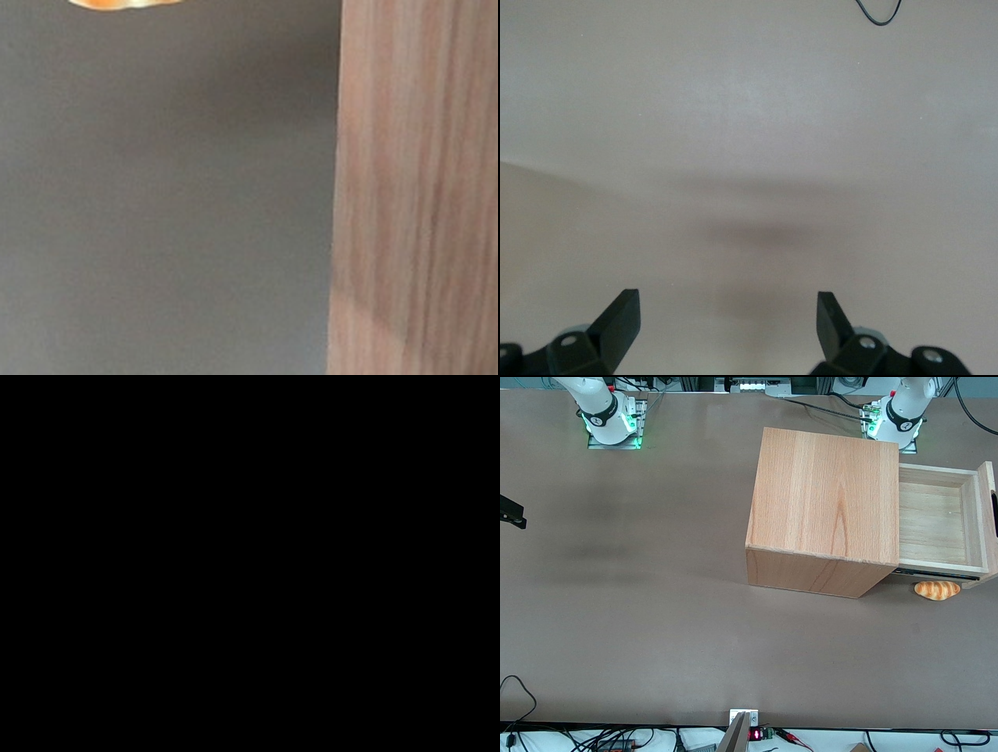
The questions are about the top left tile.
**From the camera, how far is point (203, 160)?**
Approximately 37.1 cm.

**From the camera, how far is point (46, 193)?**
Approximately 35.0 cm.

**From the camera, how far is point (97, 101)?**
Approximately 33.9 cm.

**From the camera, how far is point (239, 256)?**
Approximately 40.7 cm.

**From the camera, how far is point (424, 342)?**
Approximately 17.0 cm.

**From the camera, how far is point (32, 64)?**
Approximately 32.1 cm.

